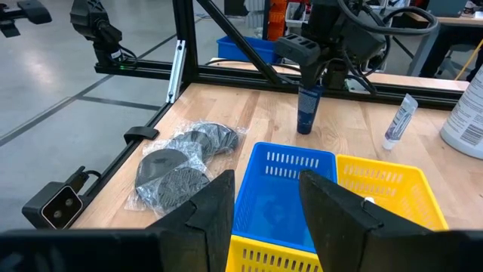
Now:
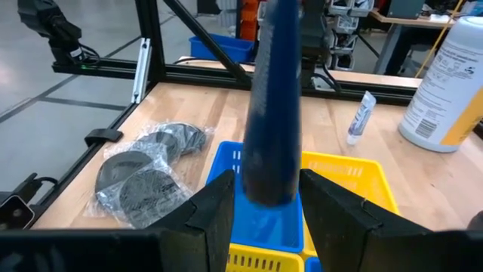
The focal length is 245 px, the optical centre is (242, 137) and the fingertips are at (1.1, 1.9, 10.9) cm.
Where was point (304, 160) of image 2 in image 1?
[339, 163]
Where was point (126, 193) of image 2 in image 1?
[164, 189]
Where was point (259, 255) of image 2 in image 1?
[290, 255]
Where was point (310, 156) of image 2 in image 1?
[344, 159]
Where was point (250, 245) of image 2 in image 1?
[281, 244]
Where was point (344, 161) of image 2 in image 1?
[381, 166]
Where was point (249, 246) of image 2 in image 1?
[279, 246]
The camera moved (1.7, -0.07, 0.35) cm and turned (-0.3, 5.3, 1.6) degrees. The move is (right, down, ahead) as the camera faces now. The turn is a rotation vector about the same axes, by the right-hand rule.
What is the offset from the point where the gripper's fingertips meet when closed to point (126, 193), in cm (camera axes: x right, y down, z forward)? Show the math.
Same point in image 1: (164, 189)
Lens distortion: small
Without the rotation = (164, 189) rotated by (0.3, -5.3, -1.6) degrees = (140, 192)
Disparity in x = 140 − 126 = 14 px
Pixels from centre = 140 − 242 = -102 px
Depth = (focal length × move right − pixels from centre × move ahead) / disparity = (245 × 1.7 − (-102) × 0.35) / 14 = (416.5 − (-35.7)) / 14 = 452.2 / 14 = 32.3 cm
Right of the camera ≈ -15.4 cm
Down from the camera ≈ 7.5 cm
From the fingertips = (right, down, depth) − fingertips = (-15.4, 7.5, 32.3) − (1.1, 1.9, 10.9) = (-16.5, 5.6, 21.4) cm
Would the fingertips close on that exact spot? no
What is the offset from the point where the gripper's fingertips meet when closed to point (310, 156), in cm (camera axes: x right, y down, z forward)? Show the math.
Same point in image 1: (344, 159)
Lens distortion: small
Without the rotation = (344, 159) rotated by (0.3, -5.3, -1.6) degrees = (319, 155)
Disparity in x = 319 − 310 = 9 px, too small to triangulate
Depth ≈ 34.3 cm
Right of the camera = (x − centre x) × depth / focal length = (310 − 242) × 34.3 / 245 = 9.5 cm
Down from the camera = (y − centre y) × depth / focal length = (156 − 137) × 34.3 / 245 = 2.7 cm
From the fingertips = (right, down, depth) − fingertips = (9.5, 2.7, 34.3) − (1.1, 1.9, 10.9) = (8.4, 0.8, 23.4) cm
Would the fingertips close on that exact spot? no
